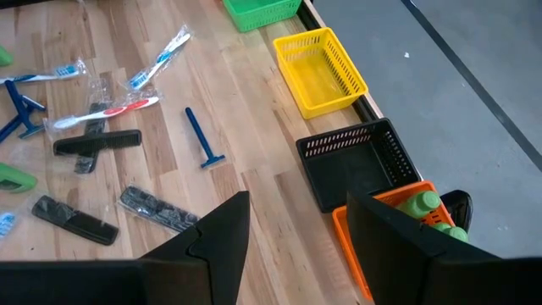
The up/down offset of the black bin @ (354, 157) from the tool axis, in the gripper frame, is 4.4 inches down.
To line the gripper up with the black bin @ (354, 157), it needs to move 4.7 inches right.
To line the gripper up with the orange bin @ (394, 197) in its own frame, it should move 6.0 inches right and 5.4 inches down.
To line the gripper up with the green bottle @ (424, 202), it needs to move 6.6 inches right.
